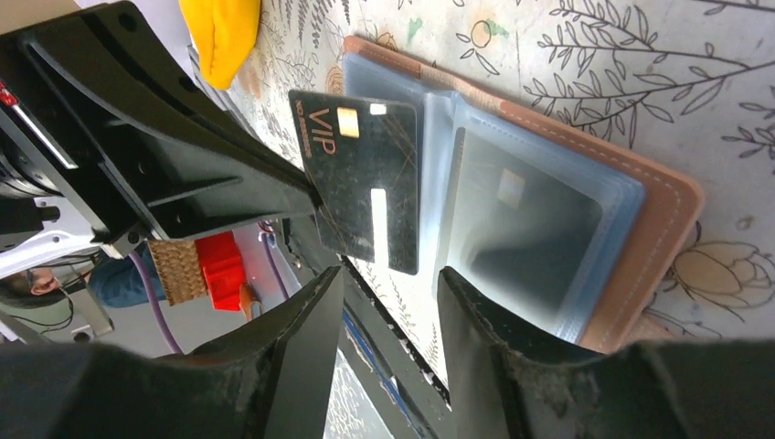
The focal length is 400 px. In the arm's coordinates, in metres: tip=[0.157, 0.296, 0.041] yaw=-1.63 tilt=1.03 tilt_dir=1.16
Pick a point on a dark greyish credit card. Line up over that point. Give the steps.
Dark greyish credit card: at (356, 133)
Spot straight below the gripper: (443, 249)
Error right in the image ≈ -0.032 m
Error up in the image ≈ 0.043 m
Image right, in the arm's axes = (cos(yaw), sin(yaw)) = (cos(-1.63), sin(-1.63)) = (-0.059, -0.998)
Image up, in the arm's axes = (-sin(yaw), cos(yaw)) = (0.998, -0.059)
Move = error right × image right + error up × image up = -0.032 × (-0.059, -0.998) + 0.043 × (0.998, -0.059) = (0.045, 0.029) m
Goal = tip + move = (0.157, 0.296) + (0.045, 0.029) = (0.202, 0.325) m
Length of the move = √(0.045² + 0.029²) = 0.054 m
Lined up before moving (within 0.02 m)? 0.054 ≥ 0.02, so no
